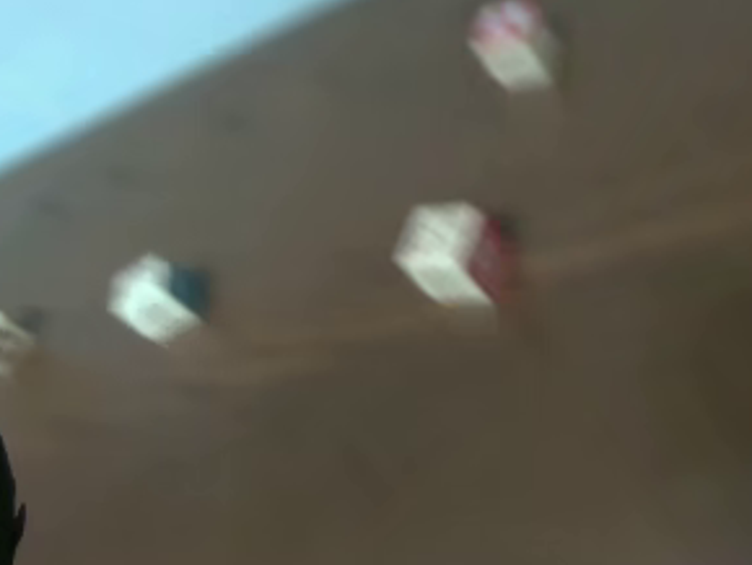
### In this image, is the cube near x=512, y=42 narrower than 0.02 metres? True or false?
False

